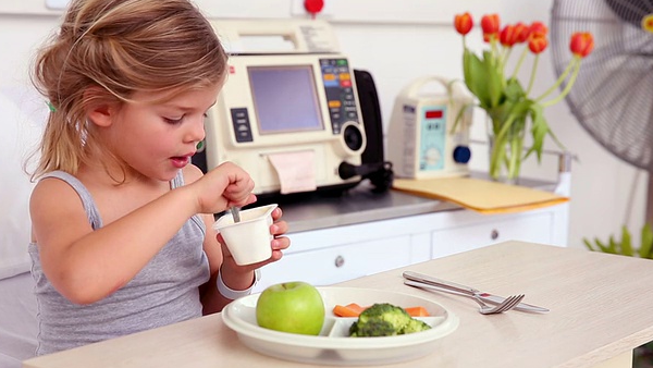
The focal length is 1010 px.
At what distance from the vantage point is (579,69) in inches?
112

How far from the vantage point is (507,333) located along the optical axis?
111 cm

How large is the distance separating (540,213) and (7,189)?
1.28 meters

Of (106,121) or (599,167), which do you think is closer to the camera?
(106,121)

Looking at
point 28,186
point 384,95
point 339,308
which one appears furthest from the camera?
point 384,95

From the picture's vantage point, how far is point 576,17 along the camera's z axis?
113 inches

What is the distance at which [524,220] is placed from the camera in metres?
2.39

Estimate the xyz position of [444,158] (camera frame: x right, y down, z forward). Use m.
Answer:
(0.29, -0.06, 2.48)

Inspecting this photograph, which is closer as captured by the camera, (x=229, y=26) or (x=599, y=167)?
(x=229, y=26)

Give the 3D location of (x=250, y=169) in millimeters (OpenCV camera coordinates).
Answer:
(-153, -30, 2038)

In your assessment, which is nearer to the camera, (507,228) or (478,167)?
(507,228)

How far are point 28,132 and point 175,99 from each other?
1.77 feet

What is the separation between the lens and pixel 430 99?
2.41 m

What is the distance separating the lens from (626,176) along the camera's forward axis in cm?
350

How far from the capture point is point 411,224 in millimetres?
2159

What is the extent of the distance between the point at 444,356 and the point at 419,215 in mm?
1176

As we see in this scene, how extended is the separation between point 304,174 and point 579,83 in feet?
3.66

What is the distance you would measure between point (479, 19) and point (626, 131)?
1.73 ft

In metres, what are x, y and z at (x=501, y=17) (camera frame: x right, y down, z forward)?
(0.52, -0.50, 3.01)

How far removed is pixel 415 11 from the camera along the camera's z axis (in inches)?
108

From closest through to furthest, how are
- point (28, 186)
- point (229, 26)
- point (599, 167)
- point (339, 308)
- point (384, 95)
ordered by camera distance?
point (339, 308) → point (28, 186) → point (229, 26) → point (384, 95) → point (599, 167)

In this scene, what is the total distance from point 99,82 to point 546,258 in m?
0.70

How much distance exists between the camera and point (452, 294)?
1287 mm
